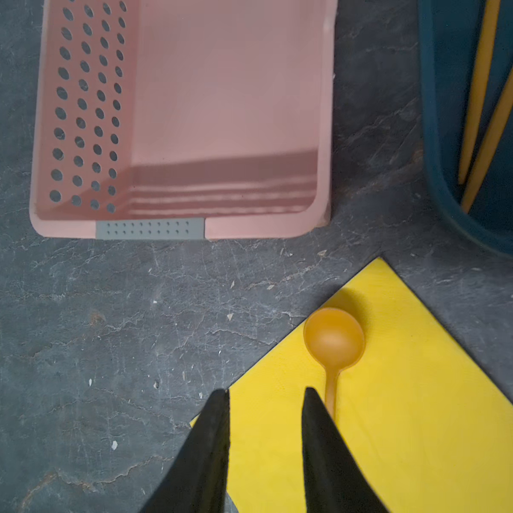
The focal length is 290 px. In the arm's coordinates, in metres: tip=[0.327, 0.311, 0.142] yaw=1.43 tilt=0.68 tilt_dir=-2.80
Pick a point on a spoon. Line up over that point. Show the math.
Spoon: pixel (334, 334)
Where the gripper would land: (319, 344)
Offset right in the image ≈ 0.010 m
Offset up in the image ≈ 0.006 m
Image right, in the arm's axes = (cos(yaw), sin(yaw)) = (cos(1.43), sin(1.43)) = (0.140, 0.990)
Image up, in the arm's axes = (-sin(yaw), cos(yaw)) = (-0.990, 0.140)
Move = offset right × image right + offset up × image up = 0.010 × (0.140, 0.990) + 0.006 × (-0.990, 0.140) = (-0.005, 0.011) m
Target = tip + move = (0.327, 0.311) + (-0.005, 0.011) = (0.322, 0.322) m
Length of the move = √((-0.005)² + 0.011²) = 0.012 m
Already lined up (within 0.02 m)? 0.012 < 0.02, so yes
